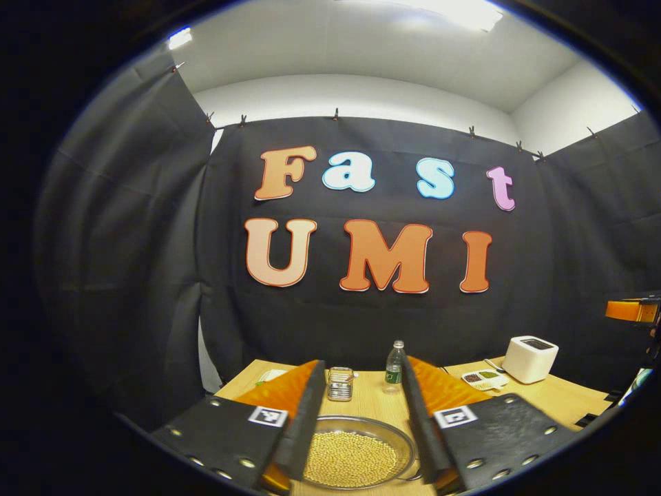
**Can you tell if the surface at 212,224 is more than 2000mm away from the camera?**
no

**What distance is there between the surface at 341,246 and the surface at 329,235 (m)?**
roughly 0.076m

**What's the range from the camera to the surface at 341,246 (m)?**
roughly 0.905m

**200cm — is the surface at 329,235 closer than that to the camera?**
yes

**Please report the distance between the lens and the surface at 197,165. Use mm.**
roughly 938mm

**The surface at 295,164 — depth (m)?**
roughly 0.941m

